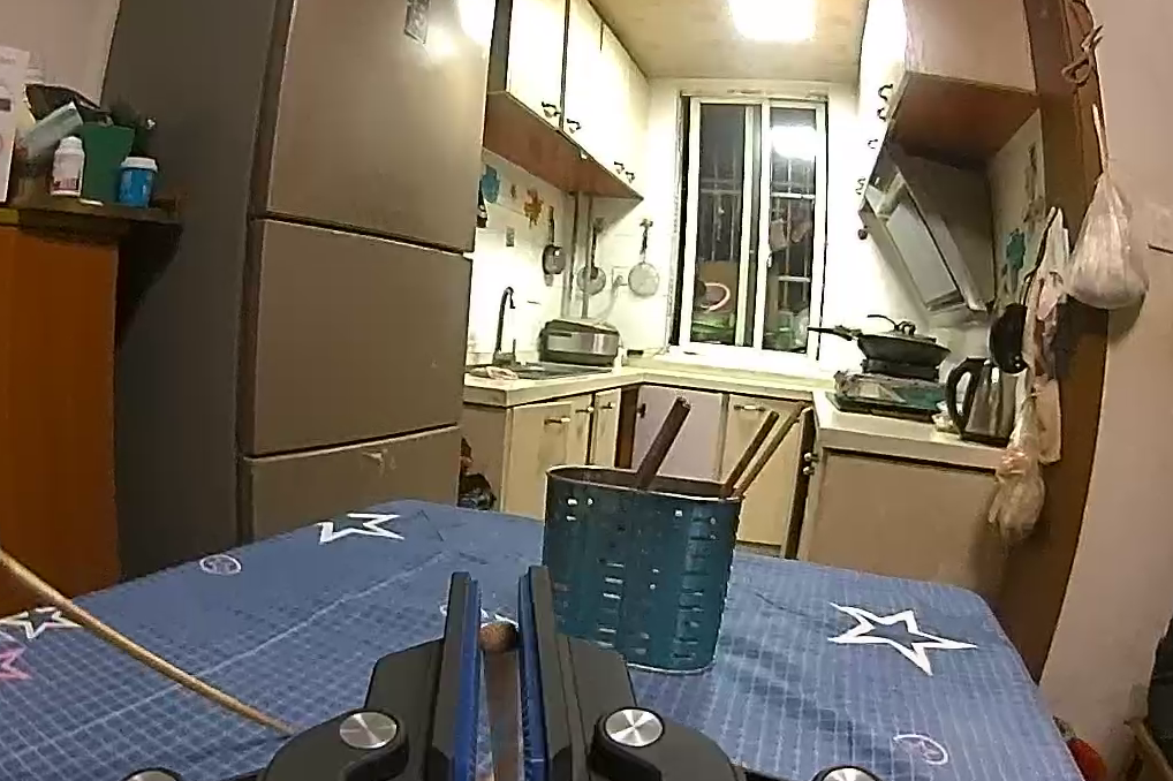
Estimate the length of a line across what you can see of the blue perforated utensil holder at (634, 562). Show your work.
Actual span ≈ 14.2 cm
Edge pixels: (543, 556), (727, 581)
Apparent span = sqrt((727 - 543)^2 + (581 - 556)^2) = 186 px
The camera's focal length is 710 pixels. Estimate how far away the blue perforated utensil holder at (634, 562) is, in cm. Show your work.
Depth = focal length * actual span / apparent span = 710 * 14.2 / 186 = 54.2 cm
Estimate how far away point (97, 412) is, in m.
0.998
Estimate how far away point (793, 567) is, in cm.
74.7
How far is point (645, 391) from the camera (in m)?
3.151
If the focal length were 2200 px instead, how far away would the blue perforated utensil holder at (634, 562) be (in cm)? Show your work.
Depth = focal length * actual span / apparent span = 2200 * 14.2 / 186 = 168.0 cm
